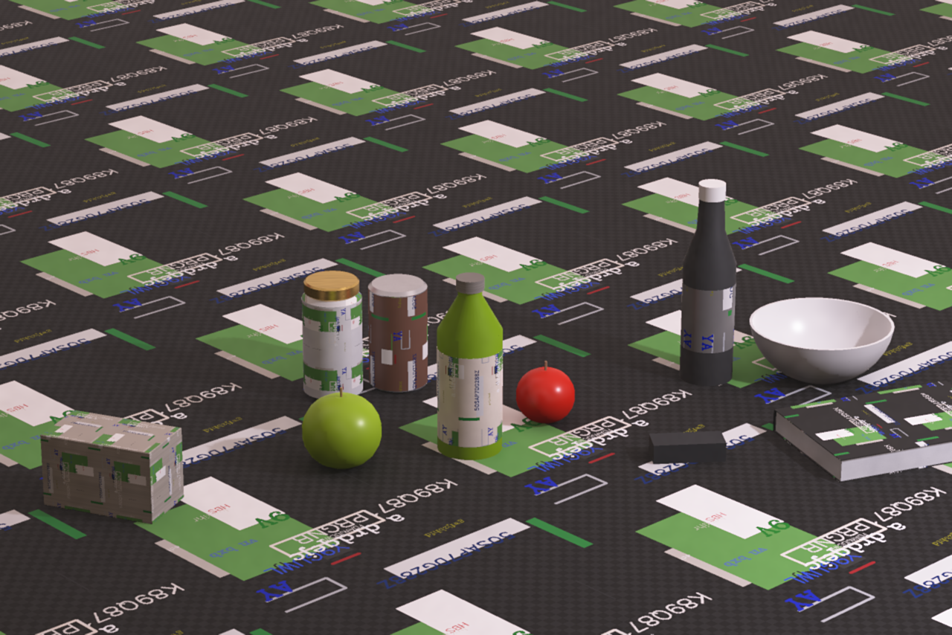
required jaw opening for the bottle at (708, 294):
0.06 metres.
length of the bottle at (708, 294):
0.24 metres.
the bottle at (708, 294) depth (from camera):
3.21 metres.
